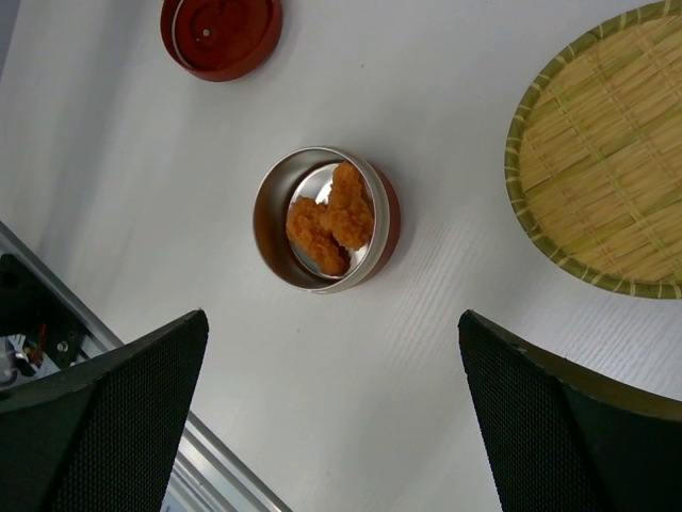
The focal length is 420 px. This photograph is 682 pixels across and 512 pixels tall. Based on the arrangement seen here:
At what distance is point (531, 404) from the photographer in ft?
0.31

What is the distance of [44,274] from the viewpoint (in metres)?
0.56

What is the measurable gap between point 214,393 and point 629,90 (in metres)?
0.44

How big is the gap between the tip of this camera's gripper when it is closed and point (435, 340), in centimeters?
20.6

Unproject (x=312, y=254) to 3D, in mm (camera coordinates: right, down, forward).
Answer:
(-23, -4, 342)

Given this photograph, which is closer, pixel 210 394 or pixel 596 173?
pixel 596 173

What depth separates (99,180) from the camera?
0.51 m

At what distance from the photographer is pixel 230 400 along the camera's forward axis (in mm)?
428

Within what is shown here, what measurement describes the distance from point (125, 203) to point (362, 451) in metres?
0.38

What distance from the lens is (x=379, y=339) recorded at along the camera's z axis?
13.95 inches

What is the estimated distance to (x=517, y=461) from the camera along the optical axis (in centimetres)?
10.1

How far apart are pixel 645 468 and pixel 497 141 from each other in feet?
0.94

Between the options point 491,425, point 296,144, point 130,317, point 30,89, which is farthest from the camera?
point 30,89

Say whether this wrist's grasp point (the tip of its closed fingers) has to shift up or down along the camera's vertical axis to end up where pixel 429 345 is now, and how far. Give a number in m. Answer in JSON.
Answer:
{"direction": "down", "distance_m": 0.048}

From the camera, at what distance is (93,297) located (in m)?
0.52

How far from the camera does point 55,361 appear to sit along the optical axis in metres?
0.54

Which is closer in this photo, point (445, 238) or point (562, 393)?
point (562, 393)

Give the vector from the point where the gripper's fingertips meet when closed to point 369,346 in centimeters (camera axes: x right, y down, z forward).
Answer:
(2.8, 5.4, 20.9)

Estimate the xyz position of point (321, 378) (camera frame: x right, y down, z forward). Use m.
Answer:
(-0.018, 0.108, 0.380)

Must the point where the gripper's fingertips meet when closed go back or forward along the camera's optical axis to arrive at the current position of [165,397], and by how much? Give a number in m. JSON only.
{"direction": "back", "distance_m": 0.037}

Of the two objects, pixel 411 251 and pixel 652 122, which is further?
pixel 411 251

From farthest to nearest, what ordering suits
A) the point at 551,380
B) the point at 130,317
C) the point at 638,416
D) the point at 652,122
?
the point at 130,317
the point at 652,122
the point at 551,380
the point at 638,416

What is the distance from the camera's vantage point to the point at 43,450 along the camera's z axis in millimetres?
66

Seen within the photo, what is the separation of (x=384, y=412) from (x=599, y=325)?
0.586 feet

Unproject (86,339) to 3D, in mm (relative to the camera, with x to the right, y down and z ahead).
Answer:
(-324, 102, 527)

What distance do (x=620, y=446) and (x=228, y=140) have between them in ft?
1.36

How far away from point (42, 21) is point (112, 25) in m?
0.15
